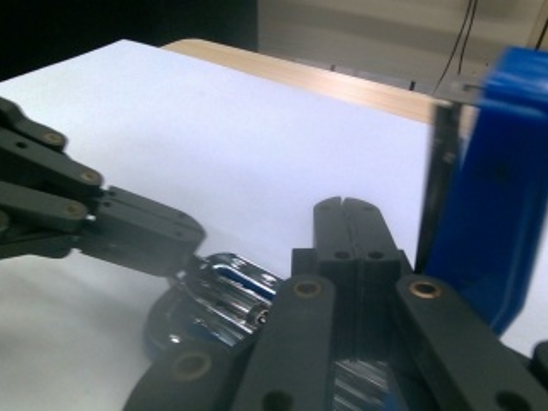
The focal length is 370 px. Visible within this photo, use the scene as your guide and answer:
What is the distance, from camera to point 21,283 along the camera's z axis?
199 mm

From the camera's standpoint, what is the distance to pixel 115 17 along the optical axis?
788mm

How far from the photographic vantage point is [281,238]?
0.213 metres

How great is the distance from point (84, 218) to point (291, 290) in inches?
3.58

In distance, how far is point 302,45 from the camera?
1.467 m

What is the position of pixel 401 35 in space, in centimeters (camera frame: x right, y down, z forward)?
(44.5, -59.4, 125.4)

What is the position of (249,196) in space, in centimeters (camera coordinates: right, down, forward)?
(-1.5, -0.6, 24.2)

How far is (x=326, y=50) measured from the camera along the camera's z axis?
142.9 cm

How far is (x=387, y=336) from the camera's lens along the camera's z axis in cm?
7.6

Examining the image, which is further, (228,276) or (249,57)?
(249,57)

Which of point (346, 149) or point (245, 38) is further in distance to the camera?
point (245, 38)

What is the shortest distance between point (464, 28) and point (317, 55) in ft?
1.785

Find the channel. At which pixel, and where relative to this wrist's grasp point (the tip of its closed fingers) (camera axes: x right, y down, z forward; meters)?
(228,297), offset (-0.038, 0.032, 0.046)

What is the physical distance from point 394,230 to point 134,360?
0.147 meters

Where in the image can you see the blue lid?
[507, 172]

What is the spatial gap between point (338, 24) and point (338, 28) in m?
0.011

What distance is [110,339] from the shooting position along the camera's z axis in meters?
0.172

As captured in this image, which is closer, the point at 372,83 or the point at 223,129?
the point at 223,129

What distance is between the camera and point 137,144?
29.5 cm
